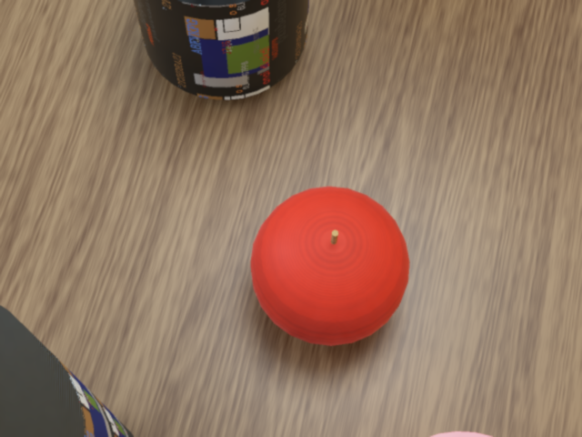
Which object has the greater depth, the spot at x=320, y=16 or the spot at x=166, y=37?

the spot at x=320, y=16

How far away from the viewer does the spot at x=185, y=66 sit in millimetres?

444 mm

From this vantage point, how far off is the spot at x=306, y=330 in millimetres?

391 mm

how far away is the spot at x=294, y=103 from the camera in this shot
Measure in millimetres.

474 mm

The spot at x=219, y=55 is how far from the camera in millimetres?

428 mm

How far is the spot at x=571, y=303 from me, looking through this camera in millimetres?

440 mm

